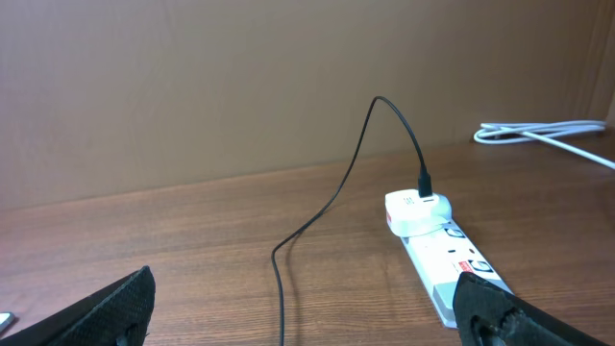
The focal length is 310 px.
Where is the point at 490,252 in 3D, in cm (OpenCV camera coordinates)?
(20.6, 8.8, 34.2)

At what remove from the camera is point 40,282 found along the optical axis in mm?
432

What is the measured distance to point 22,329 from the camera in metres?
0.357

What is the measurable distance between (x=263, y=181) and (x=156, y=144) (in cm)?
23.0

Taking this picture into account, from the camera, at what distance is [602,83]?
557mm

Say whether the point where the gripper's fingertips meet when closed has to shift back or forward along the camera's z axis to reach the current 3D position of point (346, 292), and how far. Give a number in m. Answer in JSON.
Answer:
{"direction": "forward", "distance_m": 0.231}

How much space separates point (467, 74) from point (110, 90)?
2.143 feet

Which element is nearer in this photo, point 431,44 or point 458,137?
point 431,44

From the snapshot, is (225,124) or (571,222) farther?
(225,124)

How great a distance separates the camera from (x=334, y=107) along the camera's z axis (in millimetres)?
583

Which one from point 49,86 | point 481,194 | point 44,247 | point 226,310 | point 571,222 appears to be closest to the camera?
point 226,310

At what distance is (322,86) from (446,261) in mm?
372

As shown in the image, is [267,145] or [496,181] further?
[267,145]

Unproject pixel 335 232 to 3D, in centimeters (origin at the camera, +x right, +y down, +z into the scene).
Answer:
(4.2, 8.1, 42.2)

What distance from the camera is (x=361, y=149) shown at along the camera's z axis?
24.44 inches

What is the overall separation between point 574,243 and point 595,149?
27.0cm

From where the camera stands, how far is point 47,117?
597 millimetres

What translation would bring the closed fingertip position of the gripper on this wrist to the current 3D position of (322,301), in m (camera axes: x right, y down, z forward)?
(0.019, 0.098, 0.226)

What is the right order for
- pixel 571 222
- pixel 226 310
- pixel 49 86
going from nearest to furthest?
pixel 226 310 → pixel 571 222 → pixel 49 86

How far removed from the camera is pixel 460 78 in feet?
1.833

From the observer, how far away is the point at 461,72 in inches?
21.80

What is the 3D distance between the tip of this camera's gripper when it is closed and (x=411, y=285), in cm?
26.3

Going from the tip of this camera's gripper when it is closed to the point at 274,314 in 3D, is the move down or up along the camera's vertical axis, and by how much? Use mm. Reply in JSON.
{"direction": "down", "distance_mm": 110}

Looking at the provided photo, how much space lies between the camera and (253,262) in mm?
393

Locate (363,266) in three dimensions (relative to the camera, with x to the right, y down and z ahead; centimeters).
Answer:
(6.8, 10.8, 35.5)

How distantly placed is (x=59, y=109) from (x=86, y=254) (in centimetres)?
30.3

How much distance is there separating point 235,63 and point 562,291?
53.8 centimetres
